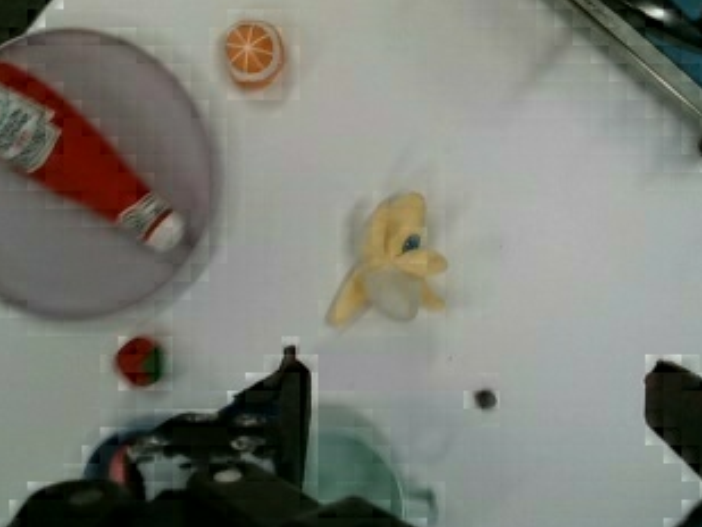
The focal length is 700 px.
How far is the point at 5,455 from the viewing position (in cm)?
55.9

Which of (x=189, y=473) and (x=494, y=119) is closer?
(x=189, y=473)

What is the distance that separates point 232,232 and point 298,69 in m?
0.15

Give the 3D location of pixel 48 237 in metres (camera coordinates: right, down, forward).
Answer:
(-0.237, -0.021, 0.547)

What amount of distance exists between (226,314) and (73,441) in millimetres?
161

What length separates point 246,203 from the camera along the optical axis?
22.86 inches

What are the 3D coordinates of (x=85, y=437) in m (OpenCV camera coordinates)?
(-0.218, 0.143, 0.574)

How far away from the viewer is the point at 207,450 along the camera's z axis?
0.365ft

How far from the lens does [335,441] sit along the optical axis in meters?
0.58

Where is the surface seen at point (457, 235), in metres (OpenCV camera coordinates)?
(0.091, -0.024, 0.600)

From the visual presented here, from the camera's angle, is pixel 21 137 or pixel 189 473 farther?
pixel 21 137

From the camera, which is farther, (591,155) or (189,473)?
(591,155)

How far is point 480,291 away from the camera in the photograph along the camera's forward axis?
23.60 inches

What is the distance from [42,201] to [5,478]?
223 millimetres

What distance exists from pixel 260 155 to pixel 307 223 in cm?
6.9

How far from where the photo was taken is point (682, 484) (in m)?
0.60

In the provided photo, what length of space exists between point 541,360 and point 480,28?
285 mm

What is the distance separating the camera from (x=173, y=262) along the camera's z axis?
570mm

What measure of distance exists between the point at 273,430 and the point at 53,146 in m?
0.45

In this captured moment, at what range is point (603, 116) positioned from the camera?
60.9 cm

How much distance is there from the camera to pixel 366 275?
58.1 cm
